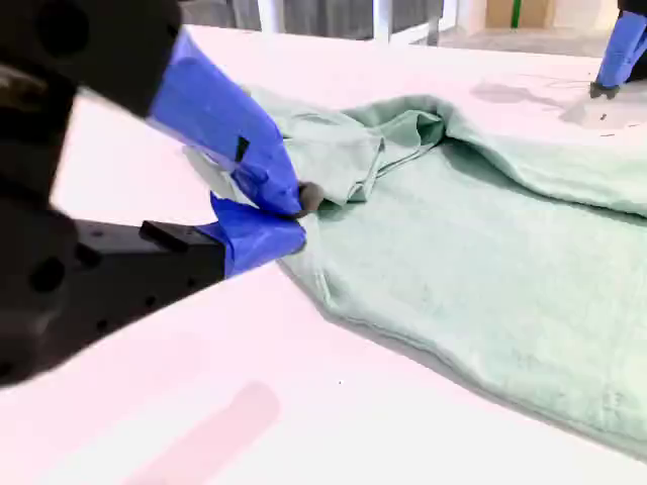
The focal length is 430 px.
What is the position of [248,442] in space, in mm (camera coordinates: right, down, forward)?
(-30, 70, 134)

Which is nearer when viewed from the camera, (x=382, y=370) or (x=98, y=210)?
(x=382, y=370)

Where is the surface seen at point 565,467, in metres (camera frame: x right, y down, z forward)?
(0.062, 0.072, 0.126)

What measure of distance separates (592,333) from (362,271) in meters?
0.096

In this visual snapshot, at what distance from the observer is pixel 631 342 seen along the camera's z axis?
0.535ft

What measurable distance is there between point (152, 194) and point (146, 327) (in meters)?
0.141

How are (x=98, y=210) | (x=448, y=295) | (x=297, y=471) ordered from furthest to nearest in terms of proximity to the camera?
(x=98, y=210) → (x=448, y=295) → (x=297, y=471)

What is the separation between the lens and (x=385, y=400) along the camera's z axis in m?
0.146

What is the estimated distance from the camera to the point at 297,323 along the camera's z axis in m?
0.178

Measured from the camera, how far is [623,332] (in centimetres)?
16.7

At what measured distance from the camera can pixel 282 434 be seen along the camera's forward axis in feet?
0.446

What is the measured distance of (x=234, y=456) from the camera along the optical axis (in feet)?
0.427

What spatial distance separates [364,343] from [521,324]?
0.062m

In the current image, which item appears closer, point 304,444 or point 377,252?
point 304,444

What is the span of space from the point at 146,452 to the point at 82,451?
1.9 cm

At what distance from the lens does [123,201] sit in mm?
284

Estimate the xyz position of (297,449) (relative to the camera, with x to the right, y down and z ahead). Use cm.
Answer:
(-1.4, 7.1, 13.1)

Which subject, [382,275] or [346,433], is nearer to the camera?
[346,433]

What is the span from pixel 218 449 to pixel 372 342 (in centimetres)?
6.5

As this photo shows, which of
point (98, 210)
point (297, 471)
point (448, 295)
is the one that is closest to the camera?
point (297, 471)

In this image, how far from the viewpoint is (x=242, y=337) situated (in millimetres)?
173

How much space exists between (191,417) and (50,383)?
0.057m

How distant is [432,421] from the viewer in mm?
139
